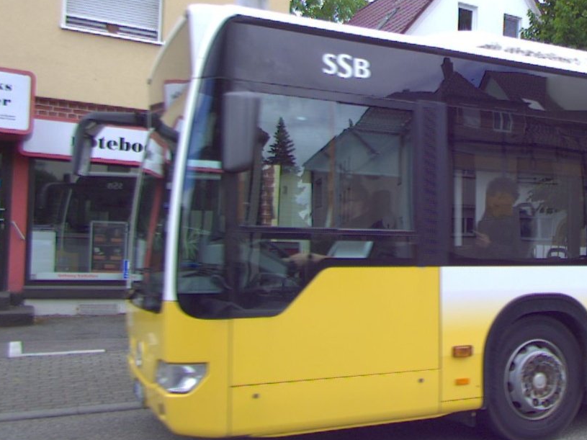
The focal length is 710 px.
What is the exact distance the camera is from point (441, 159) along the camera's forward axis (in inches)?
196

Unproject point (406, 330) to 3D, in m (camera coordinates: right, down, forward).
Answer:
(0.76, 0.71, 4.69)

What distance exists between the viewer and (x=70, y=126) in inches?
467

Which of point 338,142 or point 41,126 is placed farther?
point 41,126

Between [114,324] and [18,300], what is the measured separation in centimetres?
153

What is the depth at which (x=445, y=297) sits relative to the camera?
4783 mm

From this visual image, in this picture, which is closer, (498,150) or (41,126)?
(498,150)

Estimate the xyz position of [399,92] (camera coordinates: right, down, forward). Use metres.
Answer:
(0.73, -0.84, 4.83)

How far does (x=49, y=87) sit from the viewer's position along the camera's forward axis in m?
11.8

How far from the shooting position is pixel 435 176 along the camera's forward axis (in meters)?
5.00

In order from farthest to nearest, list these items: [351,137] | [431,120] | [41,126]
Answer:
[41,126], [431,120], [351,137]

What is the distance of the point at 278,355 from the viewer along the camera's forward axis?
15.3 feet

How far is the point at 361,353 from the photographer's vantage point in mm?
4599

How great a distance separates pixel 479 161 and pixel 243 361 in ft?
7.40

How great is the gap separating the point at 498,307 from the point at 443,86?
5.15 ft

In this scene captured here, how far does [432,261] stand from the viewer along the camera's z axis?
4939 millimetres

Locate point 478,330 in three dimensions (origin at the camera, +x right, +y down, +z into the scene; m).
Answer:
(1.31, 0.75, 4.89)

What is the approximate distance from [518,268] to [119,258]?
9.14 metres

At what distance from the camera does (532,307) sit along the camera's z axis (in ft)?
16.5

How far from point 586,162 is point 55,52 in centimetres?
817

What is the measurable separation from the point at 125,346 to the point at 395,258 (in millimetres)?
5491

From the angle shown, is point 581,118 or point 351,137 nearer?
point 351,137

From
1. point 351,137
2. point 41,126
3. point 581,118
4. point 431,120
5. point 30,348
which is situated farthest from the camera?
point 41,126
